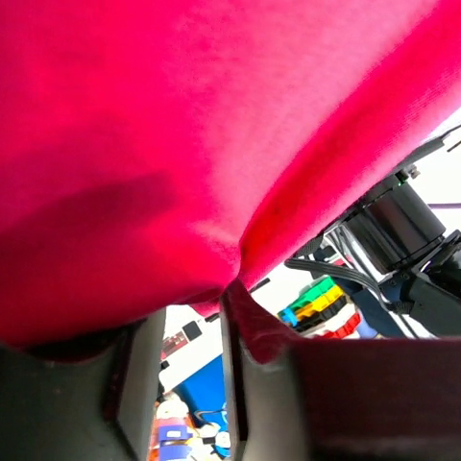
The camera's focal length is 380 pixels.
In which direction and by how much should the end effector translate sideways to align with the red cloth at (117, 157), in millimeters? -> left 12
